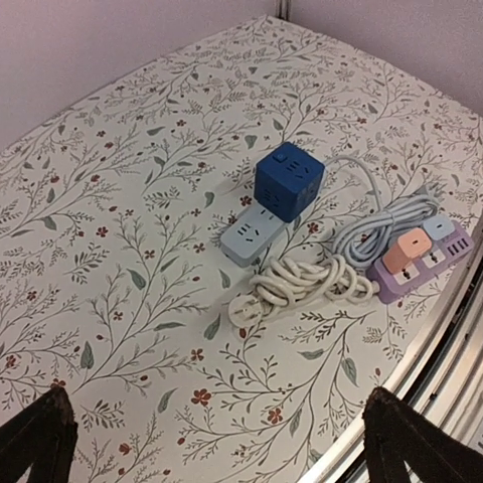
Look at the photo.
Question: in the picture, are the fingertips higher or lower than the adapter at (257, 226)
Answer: lower

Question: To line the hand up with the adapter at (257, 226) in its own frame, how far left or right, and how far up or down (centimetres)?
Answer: right 5; down 7

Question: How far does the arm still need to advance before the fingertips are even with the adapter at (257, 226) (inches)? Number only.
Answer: 12

